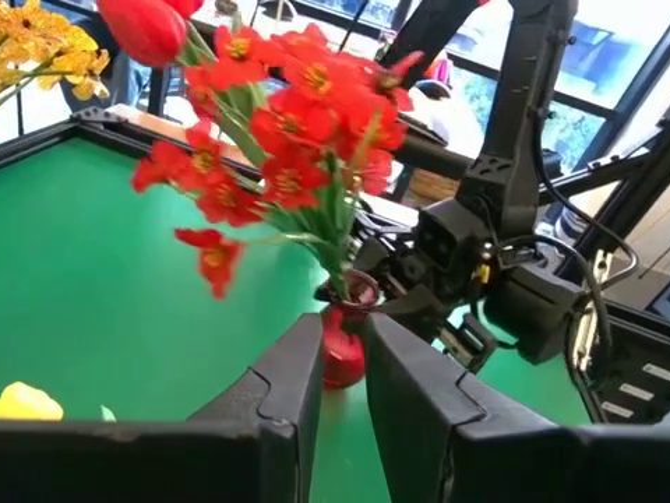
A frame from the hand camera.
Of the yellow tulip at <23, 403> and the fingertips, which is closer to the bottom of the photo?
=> the yellow tulip at <23, 403>
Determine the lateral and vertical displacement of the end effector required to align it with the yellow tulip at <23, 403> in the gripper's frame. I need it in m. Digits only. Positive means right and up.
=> [-0.189, -0.131]
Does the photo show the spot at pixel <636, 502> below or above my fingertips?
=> below
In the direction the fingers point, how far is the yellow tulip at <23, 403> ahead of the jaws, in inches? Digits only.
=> 5.5
